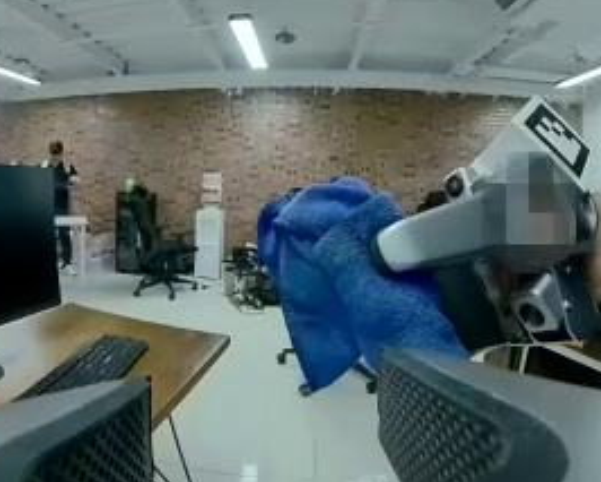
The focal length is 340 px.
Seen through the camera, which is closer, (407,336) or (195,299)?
(407,336)

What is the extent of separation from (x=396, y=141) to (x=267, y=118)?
170.9 cm

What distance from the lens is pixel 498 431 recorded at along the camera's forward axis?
0.184 ft

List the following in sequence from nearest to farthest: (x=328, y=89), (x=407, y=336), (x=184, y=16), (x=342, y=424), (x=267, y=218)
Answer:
(x=407, y=336), (x=267, y=218), (x=342, y=424), (x=184, y=16), (x=328, y=89)

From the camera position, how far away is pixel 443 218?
0.161 metres

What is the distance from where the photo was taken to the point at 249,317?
298.4 cm

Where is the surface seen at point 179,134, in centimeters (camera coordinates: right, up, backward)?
(-160.9, 141.0, -421.0)

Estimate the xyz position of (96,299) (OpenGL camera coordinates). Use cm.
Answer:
(-193.5, -61.1, -293.2)

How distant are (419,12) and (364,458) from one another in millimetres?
3488

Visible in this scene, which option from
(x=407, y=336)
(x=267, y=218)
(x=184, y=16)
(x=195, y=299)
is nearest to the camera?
(x=407, y=336)

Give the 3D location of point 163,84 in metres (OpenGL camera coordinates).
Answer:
(-1.843, 2.108, -4.077)

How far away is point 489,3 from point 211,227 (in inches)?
145.55

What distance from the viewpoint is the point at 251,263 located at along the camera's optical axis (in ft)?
11.978

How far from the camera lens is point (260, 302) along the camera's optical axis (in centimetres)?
332.9

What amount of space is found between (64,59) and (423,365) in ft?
17.210

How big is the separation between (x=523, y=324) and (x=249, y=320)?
2867 mm

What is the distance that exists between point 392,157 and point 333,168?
0.785 metres

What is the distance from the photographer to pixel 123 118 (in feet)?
13.631

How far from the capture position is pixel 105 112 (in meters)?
4.130

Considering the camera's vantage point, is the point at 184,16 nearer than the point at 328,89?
Yes

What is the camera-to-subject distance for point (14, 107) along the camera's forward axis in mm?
4031

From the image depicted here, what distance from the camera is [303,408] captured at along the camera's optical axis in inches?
69.21

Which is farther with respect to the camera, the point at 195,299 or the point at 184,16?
the point at 195,299
